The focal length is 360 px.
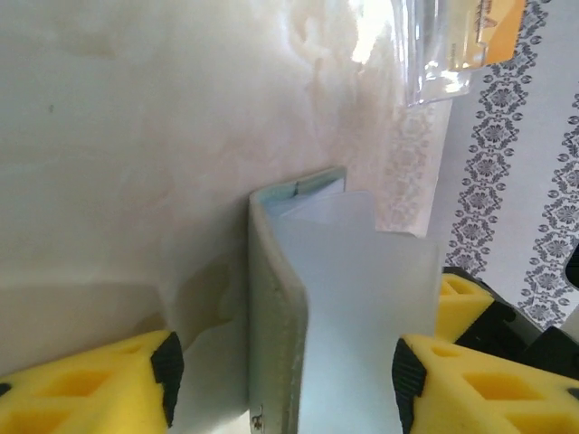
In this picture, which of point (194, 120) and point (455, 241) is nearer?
point (194, 120)

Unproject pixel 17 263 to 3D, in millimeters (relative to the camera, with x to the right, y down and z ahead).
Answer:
(-50, 8, 66)

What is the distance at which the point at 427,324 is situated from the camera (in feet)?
0.451

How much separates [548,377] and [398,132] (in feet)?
0.860

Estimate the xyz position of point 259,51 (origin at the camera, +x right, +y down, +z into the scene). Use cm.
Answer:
(-0.8, -5.5, 11.6)

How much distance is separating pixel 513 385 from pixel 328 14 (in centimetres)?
14.8

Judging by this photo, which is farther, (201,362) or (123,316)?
(201,362)

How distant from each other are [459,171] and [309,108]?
1.917 feet

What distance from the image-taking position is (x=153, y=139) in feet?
0.284

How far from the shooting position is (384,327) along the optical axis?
136 mm

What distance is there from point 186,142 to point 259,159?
0.036m

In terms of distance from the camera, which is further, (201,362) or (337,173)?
(337,173)

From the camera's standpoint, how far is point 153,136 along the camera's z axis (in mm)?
86

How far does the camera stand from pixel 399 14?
23.8cm

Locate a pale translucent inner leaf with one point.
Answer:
(362, 298)

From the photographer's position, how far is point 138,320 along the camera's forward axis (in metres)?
0.094

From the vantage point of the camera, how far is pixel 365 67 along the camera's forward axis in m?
0.203

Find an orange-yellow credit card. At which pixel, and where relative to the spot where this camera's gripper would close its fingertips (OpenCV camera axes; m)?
(493, 27), offset (0.164, -0.185, 0.182)

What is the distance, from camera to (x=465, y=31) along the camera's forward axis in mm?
280
